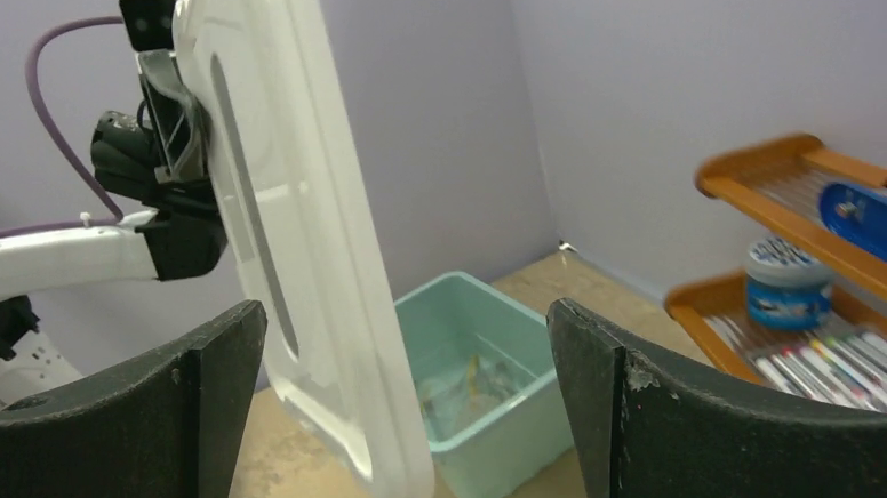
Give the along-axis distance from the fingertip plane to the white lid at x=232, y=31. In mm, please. Counting only the direction the gripper points, the white lid at x=232, y=31 is ahead of the jaw tips by 130 mm.
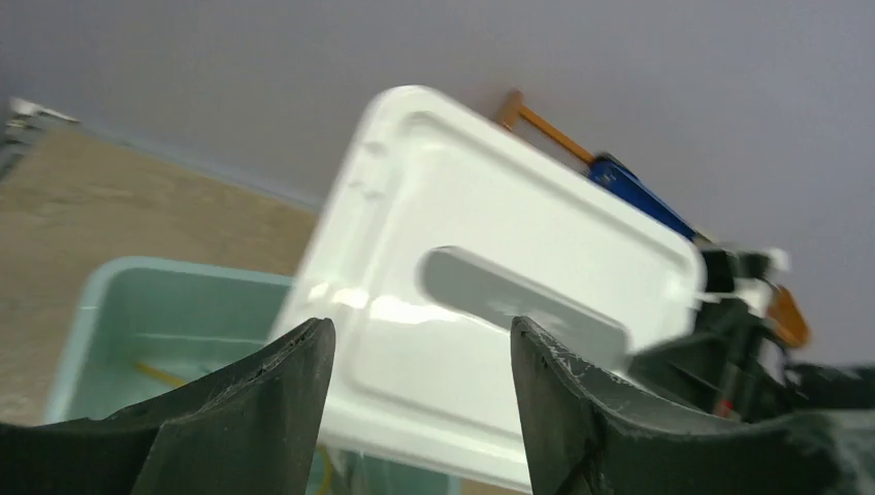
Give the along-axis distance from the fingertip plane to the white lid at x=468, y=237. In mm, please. Counting only the direction the gripper points, the white lid at x=468, y=237 is ahead of the jaw tips by 116 mm.
